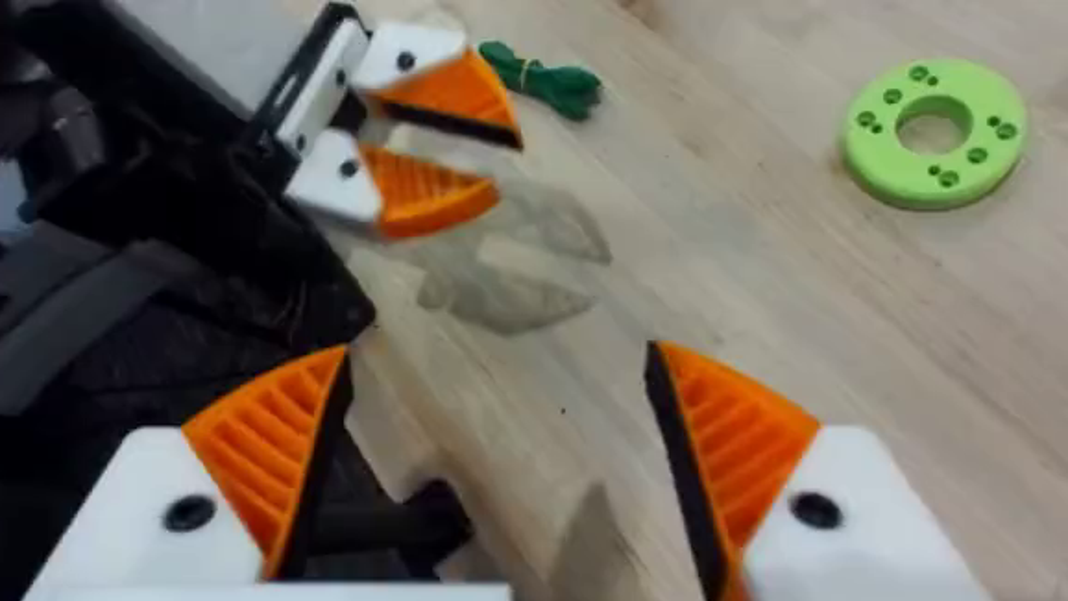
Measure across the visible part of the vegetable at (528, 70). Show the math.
Physical span: about 10.4 cm
Edge pixels: (477, 44), (598, 105)
Span in pixels = sqrt((598 - 477)^2 + (105 - 44)^2) = 136 px
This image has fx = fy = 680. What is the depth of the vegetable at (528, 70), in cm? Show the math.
Distance = focal length * physical span / span in pixels = 680 * 10.4 / 136 = 52.0 cm
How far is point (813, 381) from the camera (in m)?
0.39
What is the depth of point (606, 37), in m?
0.50
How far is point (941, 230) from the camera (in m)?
0.39
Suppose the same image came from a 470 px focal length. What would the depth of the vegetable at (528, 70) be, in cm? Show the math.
Distance = focal length * physical span / span in pixels = 470 * 10.4 / 136 = 35.9 cm
